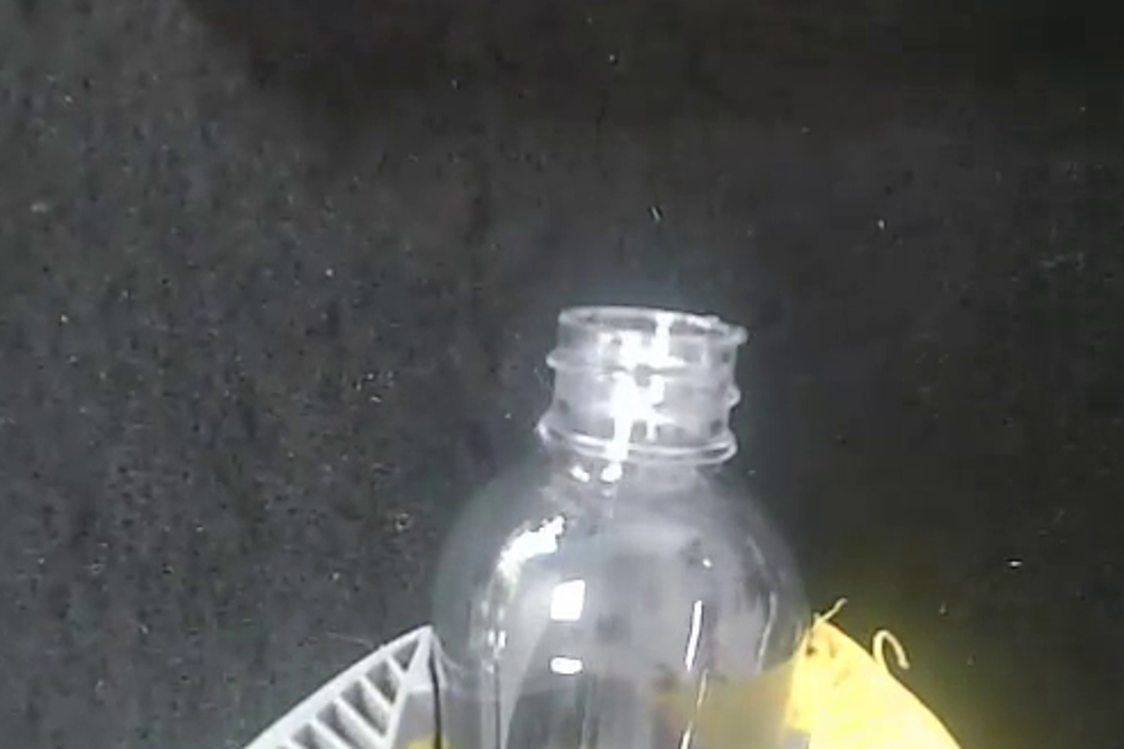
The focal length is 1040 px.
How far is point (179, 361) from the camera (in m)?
0.174
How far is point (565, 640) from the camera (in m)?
0.108
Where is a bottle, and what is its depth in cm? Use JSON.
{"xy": [622, 608], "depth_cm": 10.7}
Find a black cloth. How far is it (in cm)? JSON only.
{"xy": [236, 252], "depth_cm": 17.2}
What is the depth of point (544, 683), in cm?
10.8
